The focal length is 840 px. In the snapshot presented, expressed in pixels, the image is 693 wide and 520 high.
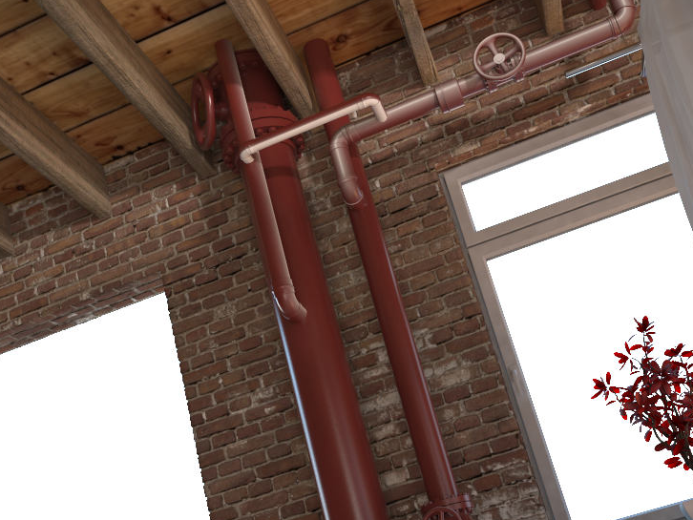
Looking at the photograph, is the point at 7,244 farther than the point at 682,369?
Yes

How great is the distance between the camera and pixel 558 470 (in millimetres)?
3363

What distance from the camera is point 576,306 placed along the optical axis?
3.59m

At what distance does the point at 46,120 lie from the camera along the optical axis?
4.05 m

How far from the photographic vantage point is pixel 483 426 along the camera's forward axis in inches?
135

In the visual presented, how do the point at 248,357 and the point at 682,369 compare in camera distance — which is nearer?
the point at 682,369

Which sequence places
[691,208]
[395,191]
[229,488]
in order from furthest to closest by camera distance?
1. [395,191]
2. [229,488]
3. [691,208]

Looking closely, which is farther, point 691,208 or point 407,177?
point 407,177

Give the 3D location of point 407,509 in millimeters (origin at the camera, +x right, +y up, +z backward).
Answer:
(256, -1030, -3395)

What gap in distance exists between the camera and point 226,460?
3714 millimetres

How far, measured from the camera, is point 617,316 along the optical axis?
3.52m

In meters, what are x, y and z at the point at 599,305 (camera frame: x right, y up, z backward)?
(1.07, -0.19, -3.56)

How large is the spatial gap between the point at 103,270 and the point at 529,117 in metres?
2.18

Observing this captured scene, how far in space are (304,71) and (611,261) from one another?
169 cm

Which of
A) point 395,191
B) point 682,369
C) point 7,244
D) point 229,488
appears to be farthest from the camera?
point 7,244

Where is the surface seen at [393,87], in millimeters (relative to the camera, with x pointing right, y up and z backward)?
(220, 807, -4123)

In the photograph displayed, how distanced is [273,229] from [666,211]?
5.46 ft

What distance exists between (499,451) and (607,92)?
164cm

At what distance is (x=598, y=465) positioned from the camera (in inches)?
131

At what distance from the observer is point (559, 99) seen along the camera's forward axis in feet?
12.6

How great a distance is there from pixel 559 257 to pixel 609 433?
799 millimetres

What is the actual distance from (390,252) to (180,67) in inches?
50.5

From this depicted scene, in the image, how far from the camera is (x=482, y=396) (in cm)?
347
